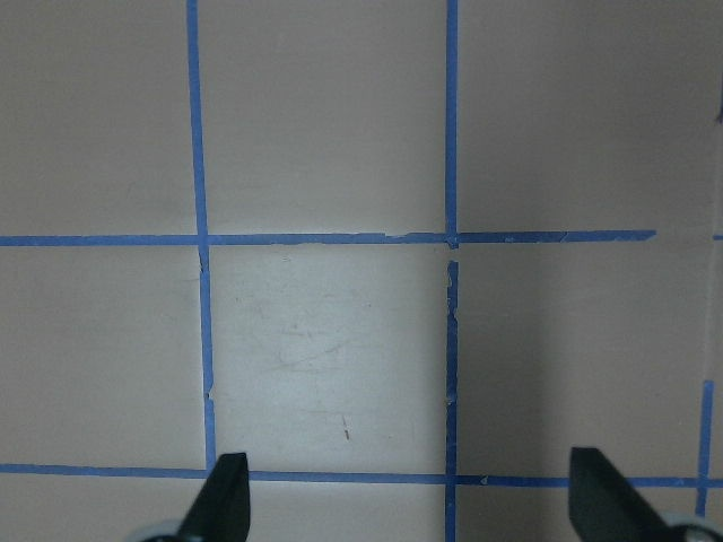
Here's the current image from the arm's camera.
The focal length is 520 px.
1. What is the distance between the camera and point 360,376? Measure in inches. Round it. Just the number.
20
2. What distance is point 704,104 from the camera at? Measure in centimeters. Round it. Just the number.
47
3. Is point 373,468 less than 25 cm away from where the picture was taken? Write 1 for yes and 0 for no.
0
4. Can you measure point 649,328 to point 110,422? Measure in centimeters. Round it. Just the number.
54
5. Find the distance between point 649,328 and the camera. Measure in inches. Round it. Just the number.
19
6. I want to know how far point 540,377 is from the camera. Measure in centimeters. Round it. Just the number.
50
